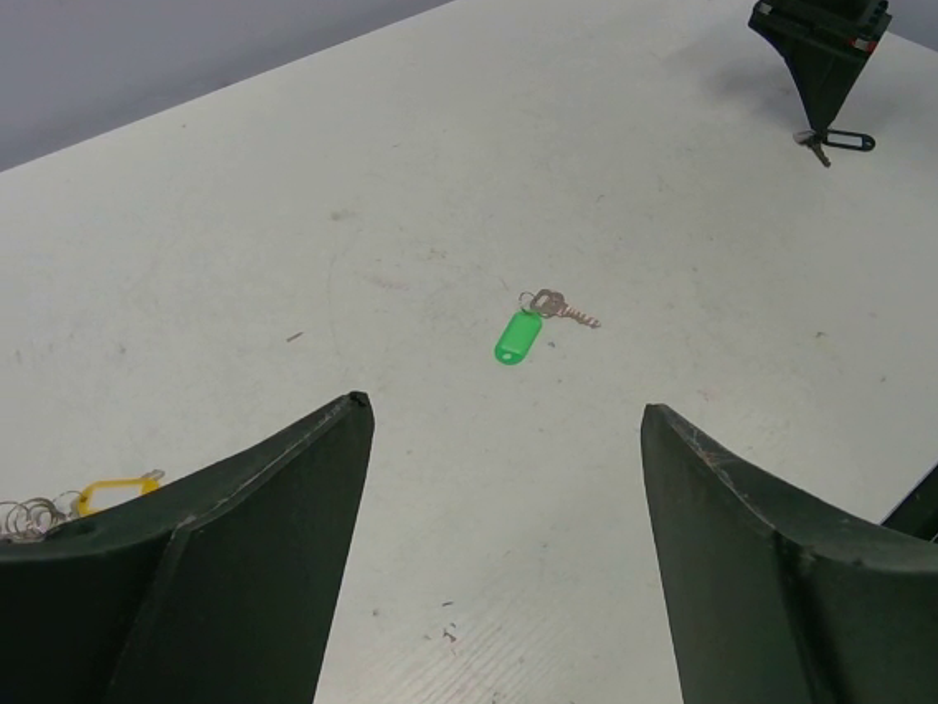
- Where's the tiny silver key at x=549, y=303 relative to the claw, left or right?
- Right.
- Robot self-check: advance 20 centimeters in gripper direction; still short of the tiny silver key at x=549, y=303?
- Yep.
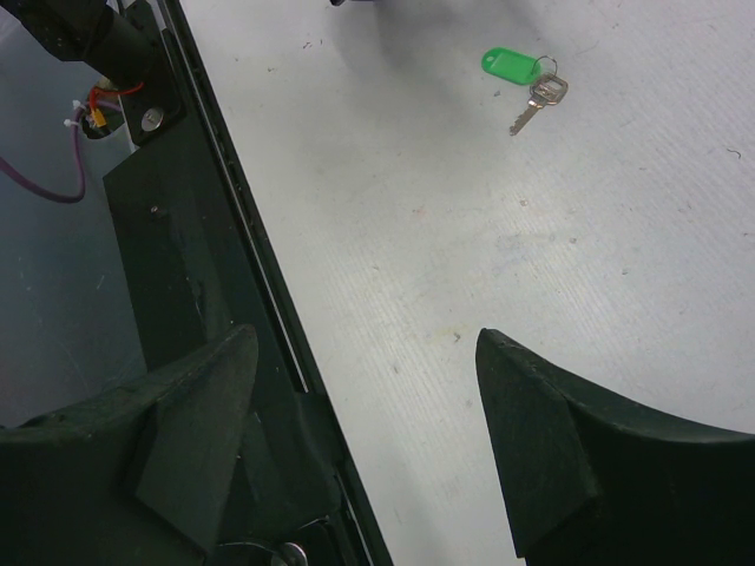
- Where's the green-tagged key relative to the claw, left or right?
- Right.
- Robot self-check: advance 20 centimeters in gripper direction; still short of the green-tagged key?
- Yep.
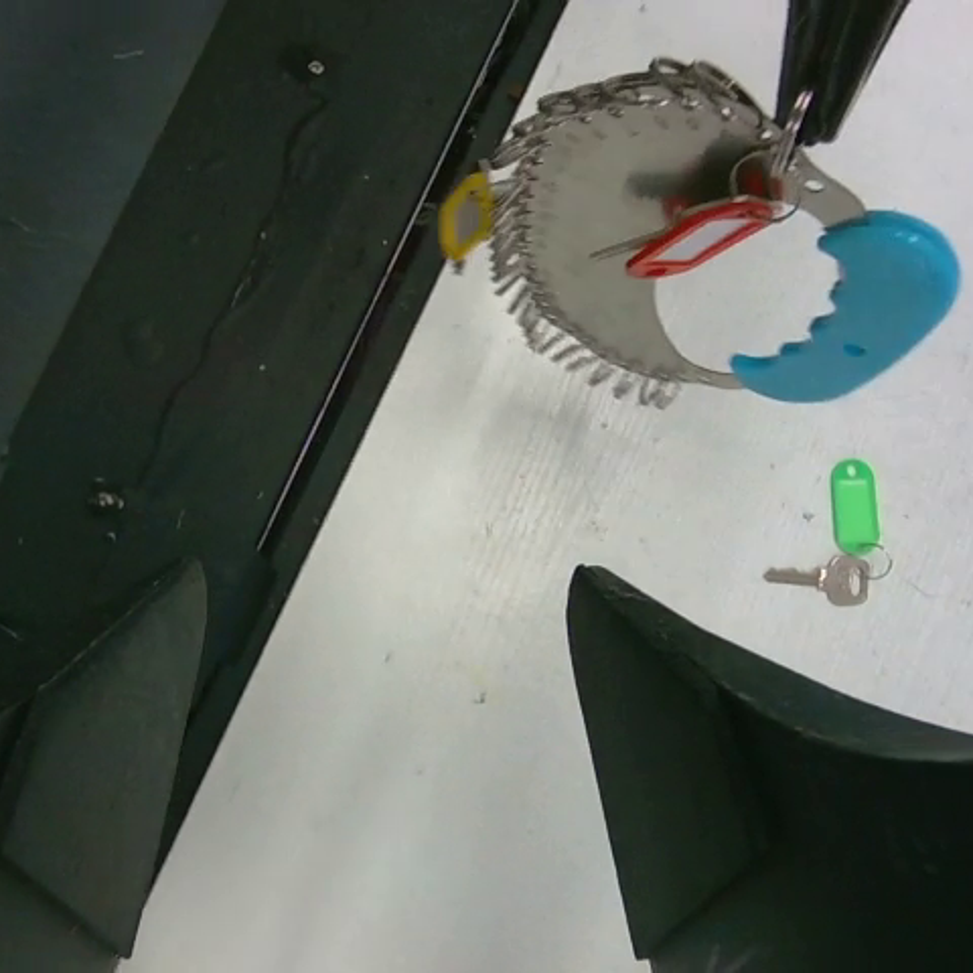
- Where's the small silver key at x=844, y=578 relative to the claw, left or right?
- Right.
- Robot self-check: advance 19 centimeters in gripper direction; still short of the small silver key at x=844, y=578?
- Nope.
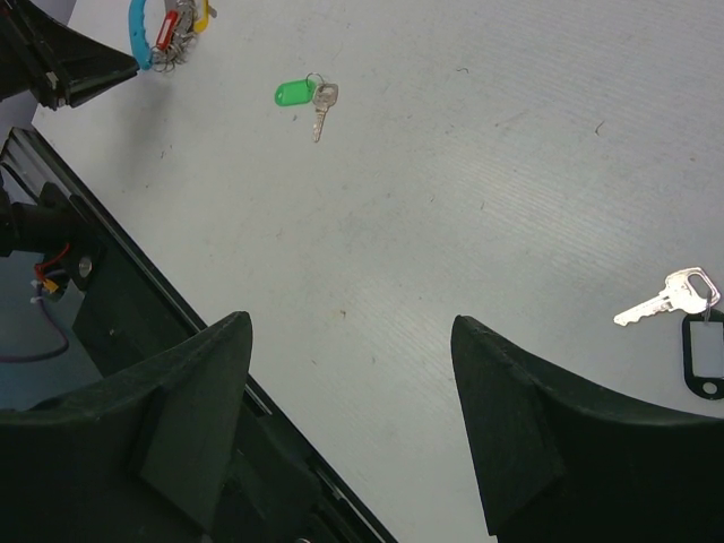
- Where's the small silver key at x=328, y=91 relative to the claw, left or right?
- Left.
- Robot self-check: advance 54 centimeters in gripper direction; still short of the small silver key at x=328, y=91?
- Nope.
